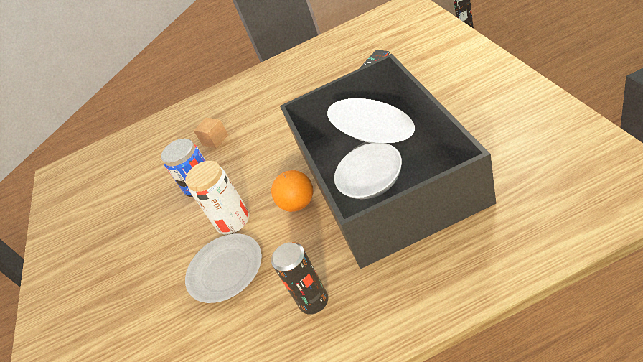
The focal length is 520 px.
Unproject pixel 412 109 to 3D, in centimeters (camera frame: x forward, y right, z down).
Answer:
(110.9, 19.3, -15.1)

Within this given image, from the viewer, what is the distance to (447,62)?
4.022 ft

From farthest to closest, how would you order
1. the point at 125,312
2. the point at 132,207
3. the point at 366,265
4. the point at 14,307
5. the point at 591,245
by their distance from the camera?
the point at 14,307
the point at 132,207
the point at 125,312
the point at 366,265
the point at 591,245

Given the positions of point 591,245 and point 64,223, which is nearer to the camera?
point 591,245

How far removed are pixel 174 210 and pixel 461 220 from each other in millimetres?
619

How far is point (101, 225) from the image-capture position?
1197 mm

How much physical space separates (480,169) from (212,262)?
52.2 cm

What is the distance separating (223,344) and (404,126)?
0.511 m

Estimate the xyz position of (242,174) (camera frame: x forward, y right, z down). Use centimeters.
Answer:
(117.0, -17.7, -1.5)

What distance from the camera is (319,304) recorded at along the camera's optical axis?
84.5 centimetres

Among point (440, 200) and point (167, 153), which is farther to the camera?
point (167, 153)

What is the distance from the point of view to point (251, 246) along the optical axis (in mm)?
989

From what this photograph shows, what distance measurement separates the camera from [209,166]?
98.2 centimetres

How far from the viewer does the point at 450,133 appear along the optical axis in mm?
942

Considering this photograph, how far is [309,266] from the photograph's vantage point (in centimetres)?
79.9

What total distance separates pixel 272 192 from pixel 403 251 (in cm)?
28.0

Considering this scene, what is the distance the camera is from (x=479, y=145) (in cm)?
84.2
